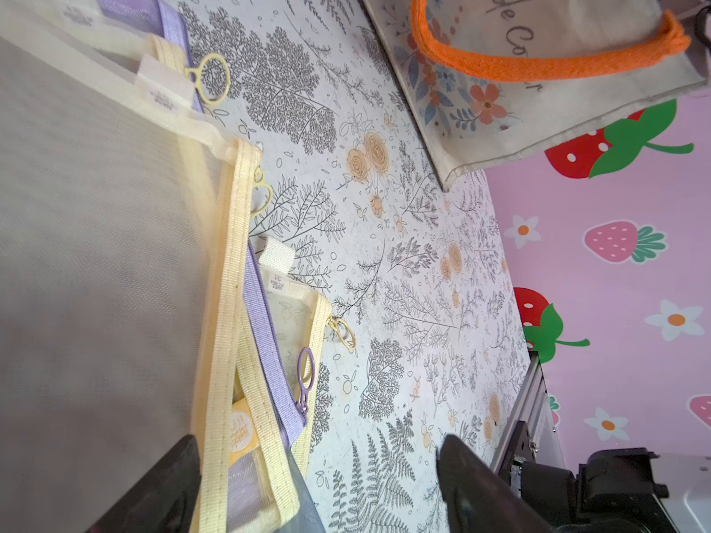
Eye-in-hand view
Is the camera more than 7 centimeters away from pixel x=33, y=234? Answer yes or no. Yes.
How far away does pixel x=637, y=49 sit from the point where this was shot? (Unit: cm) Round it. Approx. 22 centimeters.
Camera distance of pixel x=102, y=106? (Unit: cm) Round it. Approx. 12 centimeters.
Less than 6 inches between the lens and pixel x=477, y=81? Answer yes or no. No.
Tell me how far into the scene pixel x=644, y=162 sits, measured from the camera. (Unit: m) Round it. Approx. 0.51 meters.
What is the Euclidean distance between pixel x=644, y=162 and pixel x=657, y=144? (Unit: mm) Approx. 24 millimeters.
